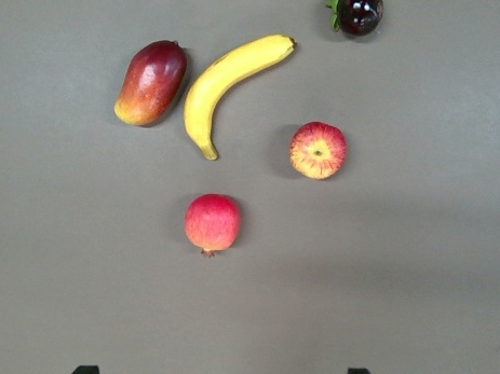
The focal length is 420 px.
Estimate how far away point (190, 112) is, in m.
0.554
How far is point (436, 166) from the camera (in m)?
0.589
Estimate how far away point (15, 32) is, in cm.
57.2
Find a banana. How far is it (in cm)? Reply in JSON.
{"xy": [269, 50], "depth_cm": 53.4}
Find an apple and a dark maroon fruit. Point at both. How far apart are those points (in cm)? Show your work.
Apple: pixel (319, 143), depth ≈ 52.8 cm
Dark maroon fruit: pixel (357, 7), depth ≈ 50.4 cm
Gap in the image plane ≈ 16.8 cm
Depth gap = 52.8 - 50.4 = 2.4 cm
Straight-line distance = √(gap in the image plane² + depth gap²) = √(16.8² + 2.4²) = 17.0 cm
